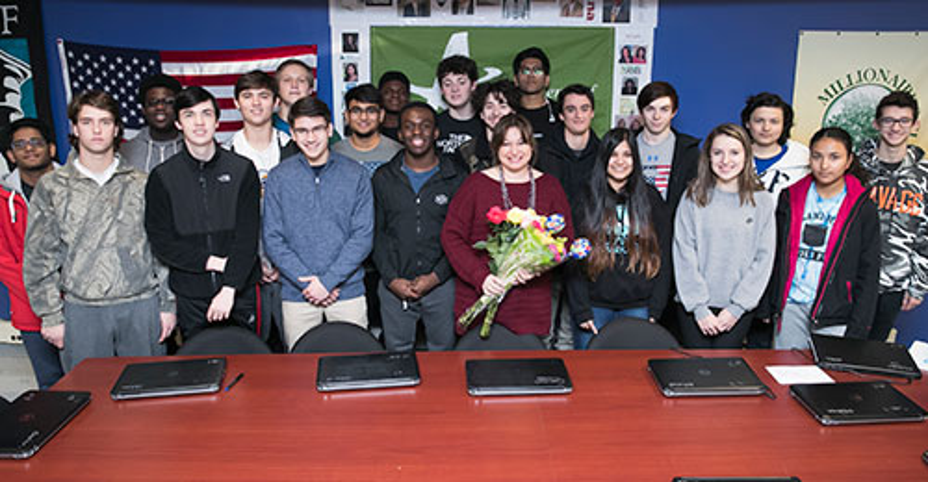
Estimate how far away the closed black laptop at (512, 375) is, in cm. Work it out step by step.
Edges: (465, 379), (570, 377)
Physical span: about 34.8 cm
Span in pixels = sqrt((570 - 465)^2 + (379 - 377)^2) = 105 px
Focal length: about 610 px
Depth = focal length * physical span / span in pixels = 610 * 34.8 / 105 = 202.2 cm
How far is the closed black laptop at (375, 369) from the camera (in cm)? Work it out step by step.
Edges: (316, 374), (419, 368)
Physical span: about 35.3 cm
Span in pixels = sqrt((419 - 316)^2 + (374 - 368)^2) = 103 px
Depth = focal length * physical span / span in pixels = 610 * 35.3 / 103 = 209.1 cm
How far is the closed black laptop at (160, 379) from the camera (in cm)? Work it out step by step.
Edges: (114, 383), (225, 374)
Physical span: about 36.8 cm
Span in pixels = sqrt((225 - 114)^2 + (383 - 374)^2) = 111 px
Depth = focal length * physical span / span in pixels = 610 * 36.8 / 111 = 202.2 cm
